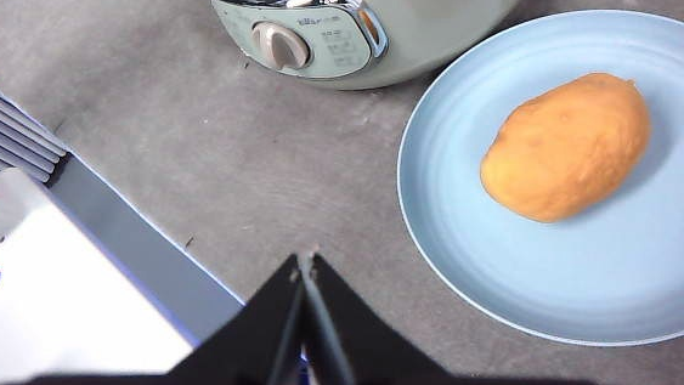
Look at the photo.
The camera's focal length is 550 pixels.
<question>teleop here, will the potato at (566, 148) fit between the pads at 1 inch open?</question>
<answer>No.</answer>
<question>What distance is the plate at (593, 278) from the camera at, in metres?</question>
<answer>0.290 metres.</answer>
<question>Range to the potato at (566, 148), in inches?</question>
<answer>10.7 inches.</answer>
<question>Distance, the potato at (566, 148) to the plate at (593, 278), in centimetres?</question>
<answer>7.3 centimetres.</answer>
